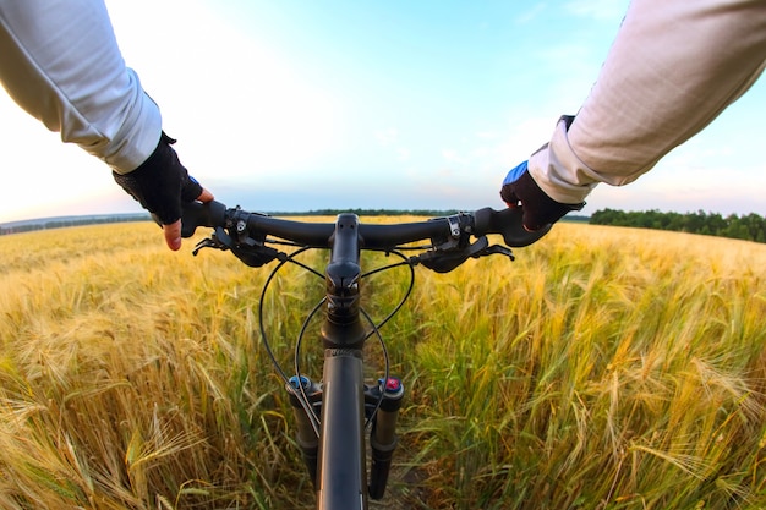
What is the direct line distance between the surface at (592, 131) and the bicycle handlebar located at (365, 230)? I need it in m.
About 0.37 m.
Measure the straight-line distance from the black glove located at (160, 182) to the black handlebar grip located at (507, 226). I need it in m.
About 0.57 m.
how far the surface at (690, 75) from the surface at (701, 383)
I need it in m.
About 0.80 m.
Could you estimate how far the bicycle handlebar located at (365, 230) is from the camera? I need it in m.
About 0.75 m.
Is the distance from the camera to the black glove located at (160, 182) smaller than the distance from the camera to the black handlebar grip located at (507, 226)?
Yes.
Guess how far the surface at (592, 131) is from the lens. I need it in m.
About 0.55 m.
